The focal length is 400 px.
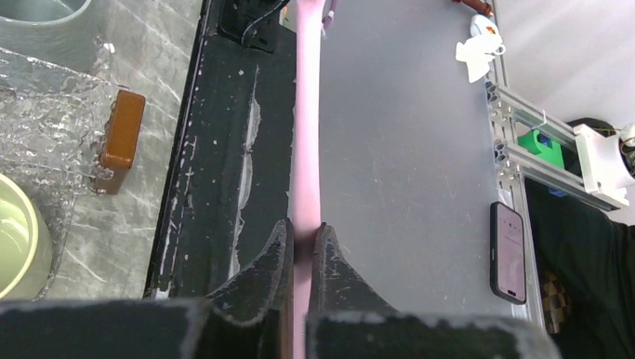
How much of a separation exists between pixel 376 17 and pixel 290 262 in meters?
0.58

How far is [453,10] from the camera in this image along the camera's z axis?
2.472 feet

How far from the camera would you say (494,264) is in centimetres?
58.4

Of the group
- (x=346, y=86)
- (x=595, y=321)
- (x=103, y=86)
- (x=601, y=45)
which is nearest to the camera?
(x=103, y=86)

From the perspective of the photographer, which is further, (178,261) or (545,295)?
(545,295)

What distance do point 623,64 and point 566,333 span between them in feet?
3.39

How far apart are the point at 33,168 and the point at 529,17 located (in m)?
1.22

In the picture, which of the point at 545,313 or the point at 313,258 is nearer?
the point at 313,258

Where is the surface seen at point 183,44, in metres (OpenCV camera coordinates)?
(-0.140, -0.141, 0.424)

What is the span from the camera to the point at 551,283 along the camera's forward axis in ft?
2.95

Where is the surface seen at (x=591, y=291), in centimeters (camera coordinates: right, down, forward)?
(59.5, 24.3, 84.4)

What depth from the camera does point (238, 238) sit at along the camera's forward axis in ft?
1.27

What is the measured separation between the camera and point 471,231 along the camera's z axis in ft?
1.93

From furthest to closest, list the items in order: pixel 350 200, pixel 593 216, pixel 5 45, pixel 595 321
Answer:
pixel 593 216 > pixel 595 321 > pixel 350 200 > pixel 5 45

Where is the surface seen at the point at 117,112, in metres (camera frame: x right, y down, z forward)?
(-0.143, -0.048, 0.290)

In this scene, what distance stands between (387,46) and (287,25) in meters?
0.17

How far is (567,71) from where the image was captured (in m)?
1.37

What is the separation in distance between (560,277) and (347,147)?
2.275ft

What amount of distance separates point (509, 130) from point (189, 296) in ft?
2.09

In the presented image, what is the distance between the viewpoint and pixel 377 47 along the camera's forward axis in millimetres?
594

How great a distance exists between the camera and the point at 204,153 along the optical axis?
0.40 meters

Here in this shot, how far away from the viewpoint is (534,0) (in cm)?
105.1

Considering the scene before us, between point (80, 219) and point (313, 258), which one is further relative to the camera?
point (80, 219)
